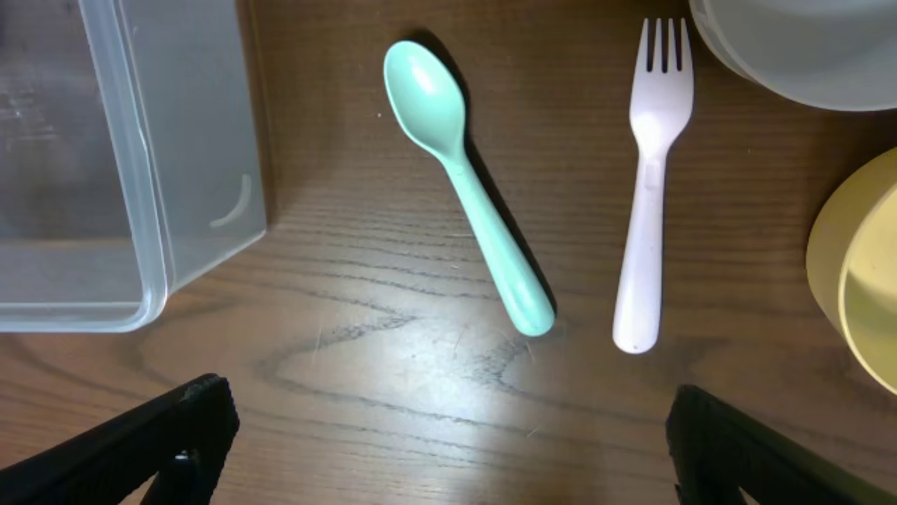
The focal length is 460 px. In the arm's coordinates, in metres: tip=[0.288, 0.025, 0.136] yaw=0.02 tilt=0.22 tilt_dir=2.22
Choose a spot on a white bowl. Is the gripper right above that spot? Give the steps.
White bowl: at (810, 48)
Spot straight below the gripper: (483, 252)
Offset right in the picture: about 0.136 m
Offset up in the picture: about 0.093 m
Picture right, in the arm's axes = (cos(yaw), sin(yaw)) = (cos(0.02), sin(0.02)) = (1.000, 0.020)
Picture up, in the arm's axes = (-sin(yaw), cos(yaw)) = (-0.020, 1.000)
Move = offset right * picture right + offset up * picture up = 0.136 * (1.000, 0.020) + 0.093 * (-0.020, 1.000) = (0.134, 0.096) m
New position = tip + move = (0.288, 0.025) + (0.134, 0.096) = (0.422, 0.121) m
Distance to move = sqrt(0.134^2 + 0.096^2) = 0.165 m
Lined up (within 0.02 m)? 0.165 >= 0.02, so no
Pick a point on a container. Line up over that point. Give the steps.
Container: at (81, 187)
Spot straight below the gripper: (483, 252)
Offset right in the picture: about -0.238 m
Offset up in the picture: about 0.029 m
Picture right, in the arm's axes = (cos(yaw), sin(yaw)) = (cos(0.02), sin(0.02)) = (1.000, 0.020)
Picture up, in the arm's axes = (-sin(yaw), cos(yaw)) = (-0.020, 1.000)
Move = offset right * picture right + offset up * picture up = -0.238 * (1.000, 0.020) + 0.029 * (-0.020, 1.000) = (-0.239, 0.024) m
New position = tip + move = (0.288, 0.025) + (-0.239, 0.024) = (0.049, 0.049) m
Distance to move = sqrt((-0.239)^2 + 0.024^2) = 0.240 m
Lined up before moving (within 0.02 m)? 0.240 >= 0.02, so no
